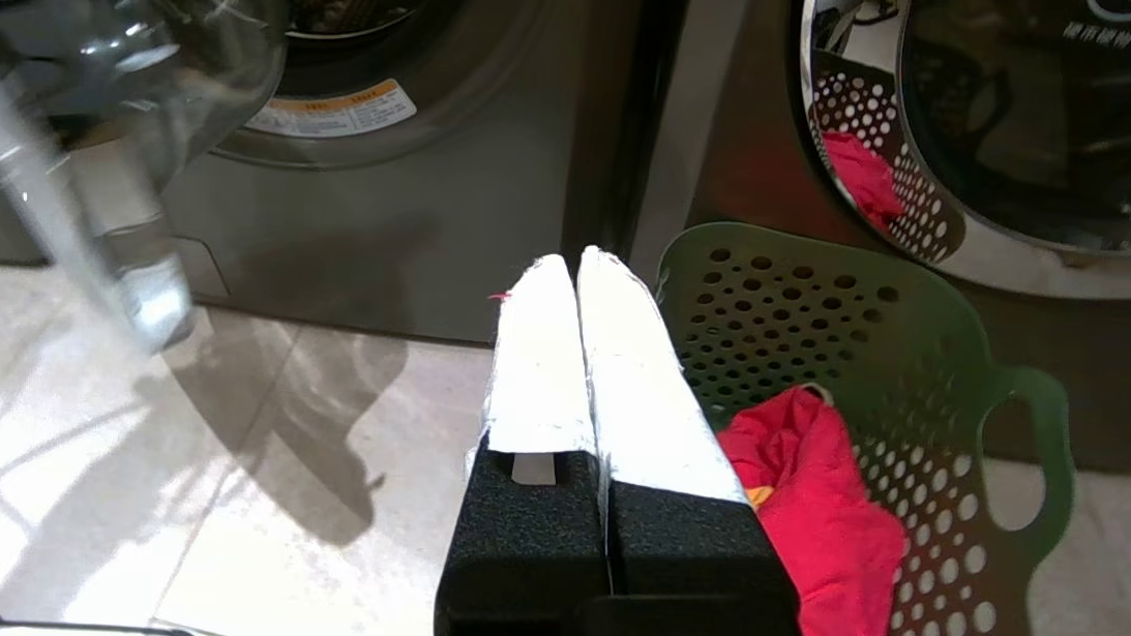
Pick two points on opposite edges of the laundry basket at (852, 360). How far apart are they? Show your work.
True span ≈ 35.3 cm
Opposite edges: (748, 226), (1027, 586)
Span in the image = √((1027 - 748)² + (586 - 226)²) = 455 px
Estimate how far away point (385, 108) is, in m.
0.68
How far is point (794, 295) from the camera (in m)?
0.68
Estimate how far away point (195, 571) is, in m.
0.73
